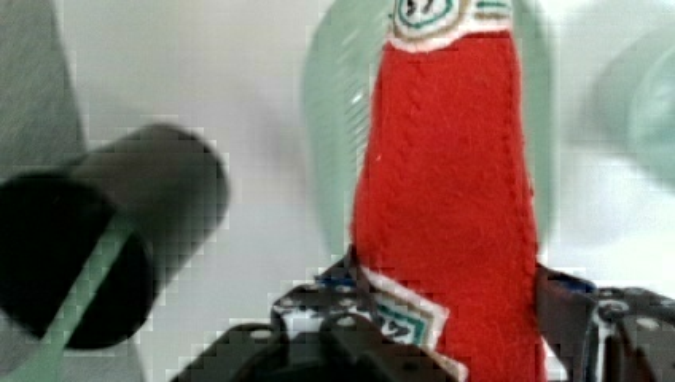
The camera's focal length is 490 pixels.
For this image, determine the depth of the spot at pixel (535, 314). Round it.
15 centimetres
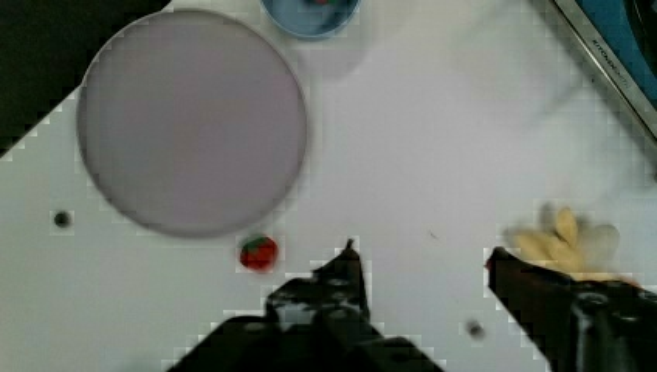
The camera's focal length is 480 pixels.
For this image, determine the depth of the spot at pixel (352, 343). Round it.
9 centimetres
